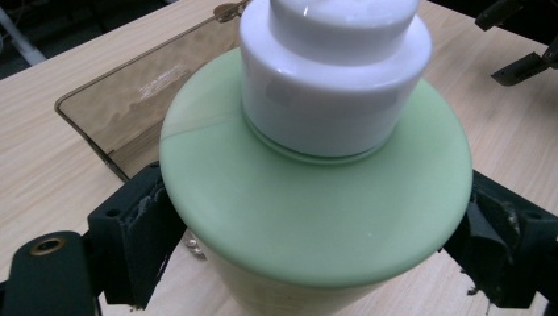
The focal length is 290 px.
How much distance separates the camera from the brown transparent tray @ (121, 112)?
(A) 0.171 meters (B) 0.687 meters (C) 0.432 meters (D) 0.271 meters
D
